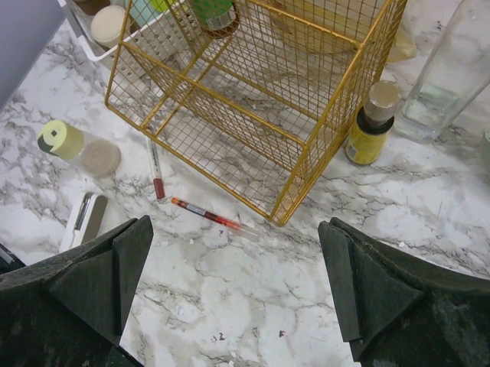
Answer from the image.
(1) To get to the yellow-green lid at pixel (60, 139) in this view, which way must the silver cap at pixel (385, 93) slide, left or right?
Solution: left
(2) Is the silver cap at pixel (385, 93) farther from or closer to the camera than the yellow-green lid? State which.
Solution: closer
